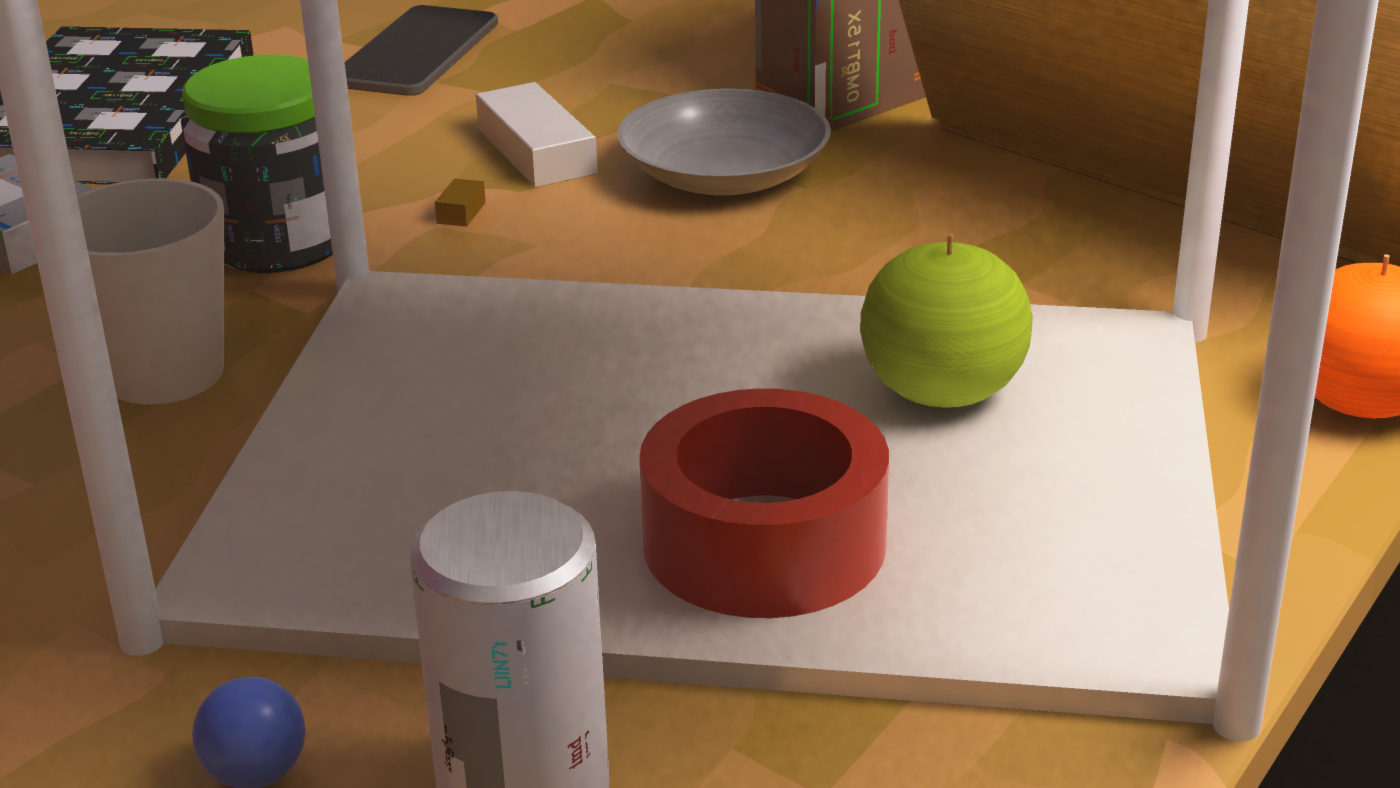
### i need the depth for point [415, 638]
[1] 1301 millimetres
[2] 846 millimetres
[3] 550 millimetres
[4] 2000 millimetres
2

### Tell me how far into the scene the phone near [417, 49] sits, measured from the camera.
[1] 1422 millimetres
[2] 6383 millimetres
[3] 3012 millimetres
1

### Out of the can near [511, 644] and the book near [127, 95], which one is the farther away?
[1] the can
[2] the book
2

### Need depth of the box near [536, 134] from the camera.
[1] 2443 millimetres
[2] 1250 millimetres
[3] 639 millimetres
2

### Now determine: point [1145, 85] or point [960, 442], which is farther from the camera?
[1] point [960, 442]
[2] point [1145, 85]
2

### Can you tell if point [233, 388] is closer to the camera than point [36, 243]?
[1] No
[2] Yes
1

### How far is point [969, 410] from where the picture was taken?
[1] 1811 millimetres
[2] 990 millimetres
2

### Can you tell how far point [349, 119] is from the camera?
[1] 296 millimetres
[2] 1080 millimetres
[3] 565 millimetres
2

